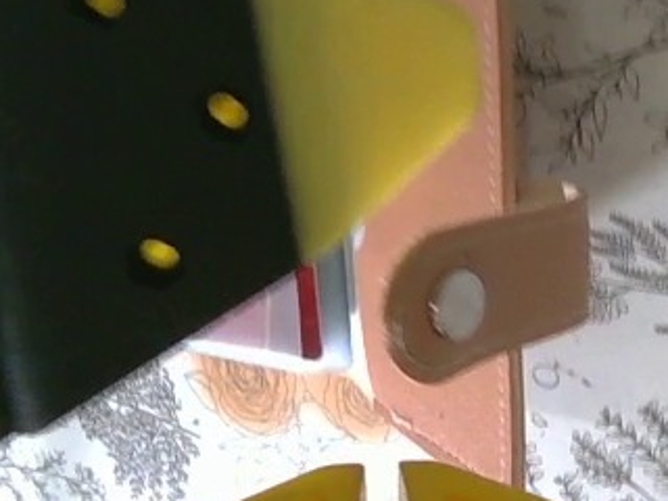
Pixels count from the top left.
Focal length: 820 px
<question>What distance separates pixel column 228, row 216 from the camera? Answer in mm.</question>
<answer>It's roughly 87 mm from the lens.</answer>
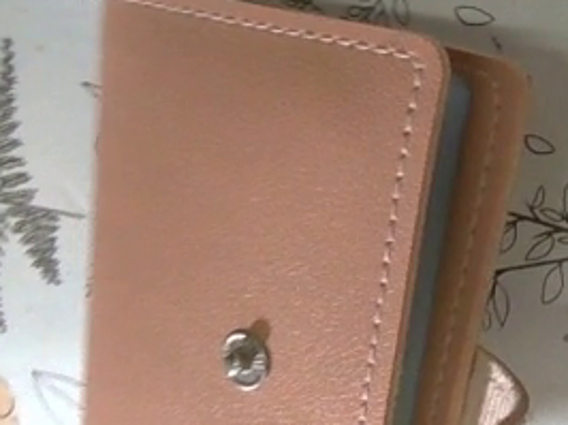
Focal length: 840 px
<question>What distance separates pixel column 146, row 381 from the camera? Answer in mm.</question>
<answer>It's roughly 148 mm from the lens.</answer>
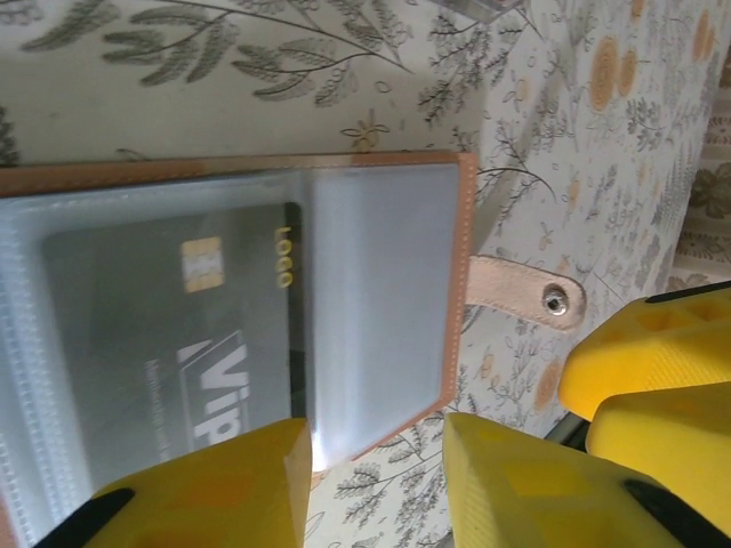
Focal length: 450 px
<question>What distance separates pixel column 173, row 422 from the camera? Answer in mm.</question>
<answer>It's roughly 97 mm from the lens.</answer>
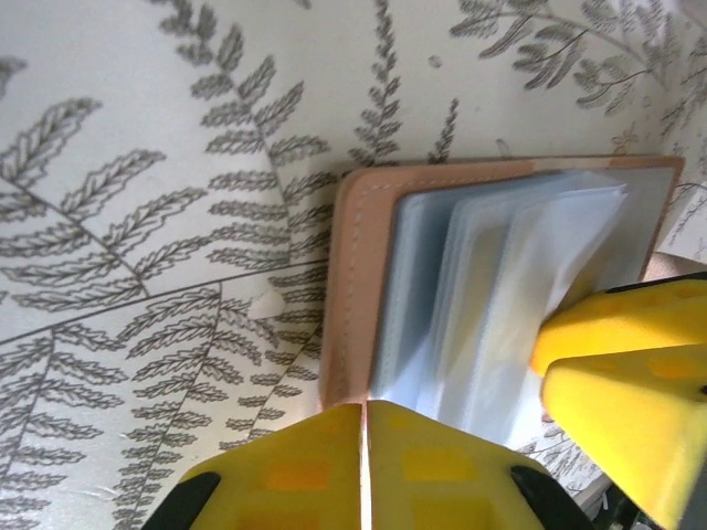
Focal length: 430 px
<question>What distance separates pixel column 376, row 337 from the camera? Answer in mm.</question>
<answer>It's roughly 94 mm from the lens.</answer>
